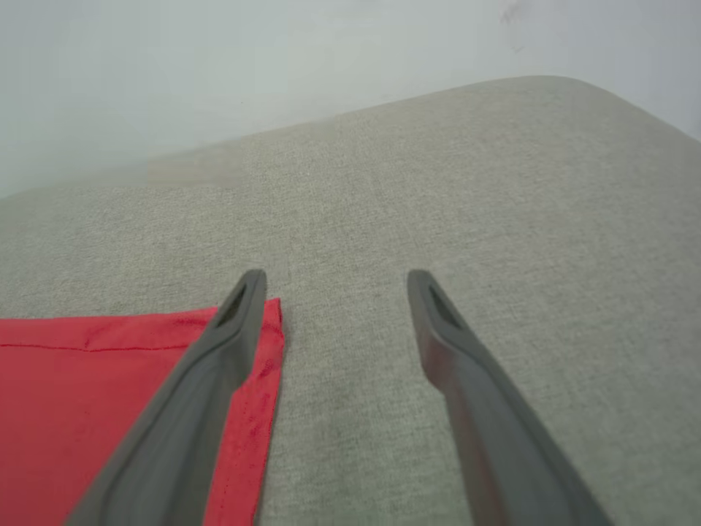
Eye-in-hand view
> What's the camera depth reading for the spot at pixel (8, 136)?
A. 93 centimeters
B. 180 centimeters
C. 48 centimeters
C
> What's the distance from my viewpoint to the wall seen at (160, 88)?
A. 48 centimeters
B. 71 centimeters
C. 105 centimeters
A
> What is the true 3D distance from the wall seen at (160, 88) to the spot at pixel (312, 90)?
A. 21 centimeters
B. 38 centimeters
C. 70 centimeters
A
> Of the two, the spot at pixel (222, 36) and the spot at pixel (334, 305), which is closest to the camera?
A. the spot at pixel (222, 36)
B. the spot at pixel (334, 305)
B
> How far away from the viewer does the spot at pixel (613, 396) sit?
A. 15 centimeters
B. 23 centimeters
A
